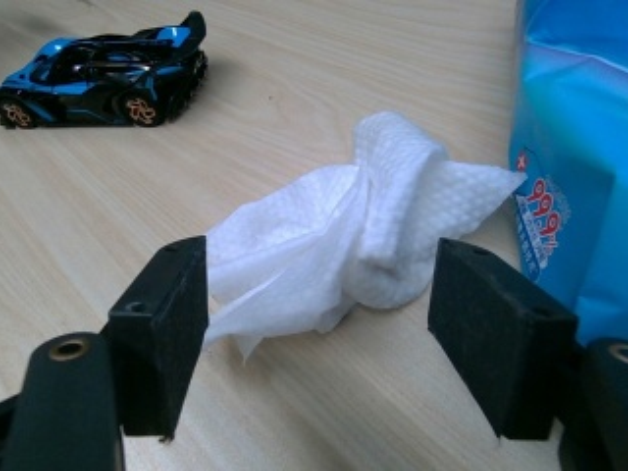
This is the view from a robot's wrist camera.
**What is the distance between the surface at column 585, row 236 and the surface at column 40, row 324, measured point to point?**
186 mm

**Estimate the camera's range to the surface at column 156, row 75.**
221 mm

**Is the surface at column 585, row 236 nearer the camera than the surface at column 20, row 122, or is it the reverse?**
the surface at column 585, row 236

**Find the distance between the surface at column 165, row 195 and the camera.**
199 mm

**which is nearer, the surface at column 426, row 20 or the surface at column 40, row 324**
the surface at column 40, row 324

